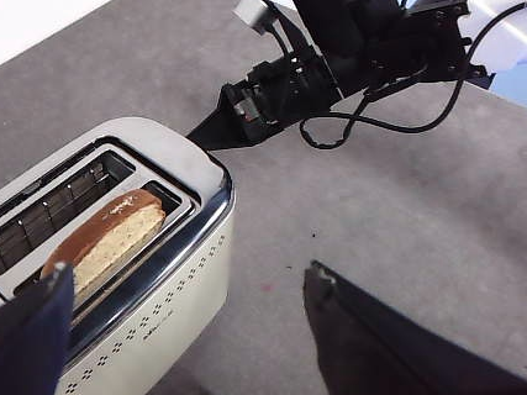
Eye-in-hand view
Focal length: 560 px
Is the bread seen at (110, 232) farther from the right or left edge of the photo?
right
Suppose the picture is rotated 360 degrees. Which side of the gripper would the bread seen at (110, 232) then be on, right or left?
left
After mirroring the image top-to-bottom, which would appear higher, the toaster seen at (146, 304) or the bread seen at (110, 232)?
the toaster
